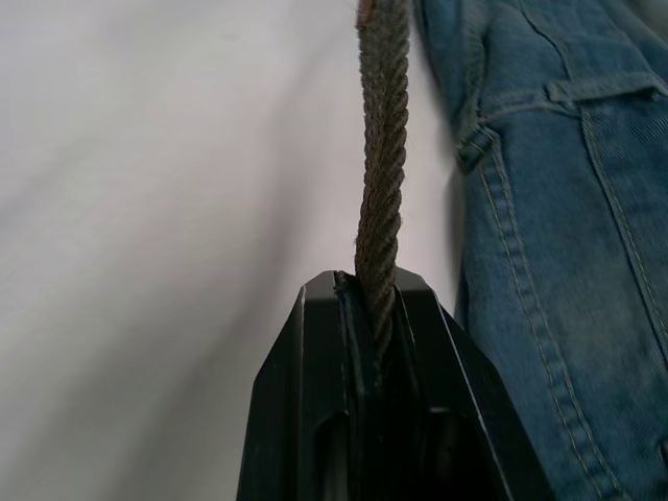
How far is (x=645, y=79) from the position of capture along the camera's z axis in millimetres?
218

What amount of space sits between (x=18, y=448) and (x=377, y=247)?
0.125 metres

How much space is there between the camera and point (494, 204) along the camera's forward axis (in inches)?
6.88

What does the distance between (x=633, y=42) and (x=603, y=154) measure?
4.13 inches

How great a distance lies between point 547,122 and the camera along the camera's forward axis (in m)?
0.200

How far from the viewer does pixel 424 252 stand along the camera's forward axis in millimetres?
172

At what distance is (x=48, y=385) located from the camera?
125 mm

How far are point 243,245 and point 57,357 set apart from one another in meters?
0.070

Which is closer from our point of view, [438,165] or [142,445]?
[142,445]

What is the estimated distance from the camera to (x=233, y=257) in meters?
0.153

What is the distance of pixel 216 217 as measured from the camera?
15.8 centimetres

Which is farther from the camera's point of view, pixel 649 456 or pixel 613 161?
pixel 613 161

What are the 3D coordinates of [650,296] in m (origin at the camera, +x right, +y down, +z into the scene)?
(0.136, 0.023, 0.170)

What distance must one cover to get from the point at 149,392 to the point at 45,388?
31mm

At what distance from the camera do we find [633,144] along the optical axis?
20.0cm

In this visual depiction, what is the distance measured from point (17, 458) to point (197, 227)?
8.9cm

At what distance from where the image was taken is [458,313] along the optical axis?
0.166 metres

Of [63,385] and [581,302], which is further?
[581,302]

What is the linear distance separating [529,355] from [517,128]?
108 millimetres

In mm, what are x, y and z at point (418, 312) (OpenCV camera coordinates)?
(14, 11, 67)

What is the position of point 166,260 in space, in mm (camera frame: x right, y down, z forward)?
(-60, 6, 148)
